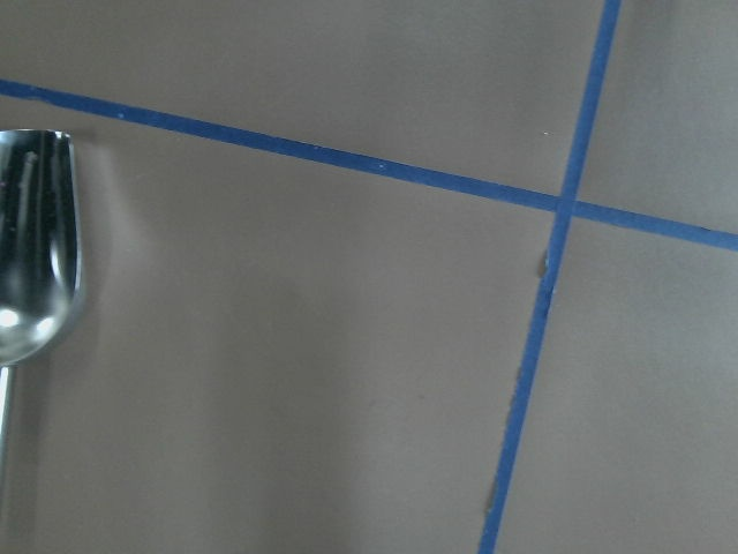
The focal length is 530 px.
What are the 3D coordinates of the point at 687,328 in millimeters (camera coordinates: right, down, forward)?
(200, 34, 335)

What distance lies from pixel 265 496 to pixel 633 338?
258 mm

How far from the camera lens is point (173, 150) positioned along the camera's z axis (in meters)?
0.342

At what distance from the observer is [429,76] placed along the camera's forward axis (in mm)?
333

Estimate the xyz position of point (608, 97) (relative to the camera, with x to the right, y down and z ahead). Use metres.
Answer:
(0.147, -0.110, 0.330)

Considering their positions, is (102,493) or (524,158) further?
(102,493)

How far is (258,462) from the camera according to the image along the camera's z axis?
1.149 ft

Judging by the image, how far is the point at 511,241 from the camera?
1.105ft

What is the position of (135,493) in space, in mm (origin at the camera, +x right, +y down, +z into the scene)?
(-156, 145, 354)

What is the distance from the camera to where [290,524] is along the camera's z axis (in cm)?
35.1

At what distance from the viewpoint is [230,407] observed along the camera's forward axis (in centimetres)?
34.9

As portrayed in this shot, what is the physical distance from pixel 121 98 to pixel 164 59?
1.47 inches

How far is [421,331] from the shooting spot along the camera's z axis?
0.342 m

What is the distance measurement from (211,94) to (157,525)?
28.6 centimetres

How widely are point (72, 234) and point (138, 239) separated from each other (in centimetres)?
4.0

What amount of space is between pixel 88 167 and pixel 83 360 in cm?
12.6

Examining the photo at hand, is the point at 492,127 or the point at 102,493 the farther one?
the point at 102,493

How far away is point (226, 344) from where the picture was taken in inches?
13.68

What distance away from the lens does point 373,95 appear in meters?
0.335

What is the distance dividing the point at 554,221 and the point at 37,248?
0.323m

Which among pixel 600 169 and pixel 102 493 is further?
pixel 102 493
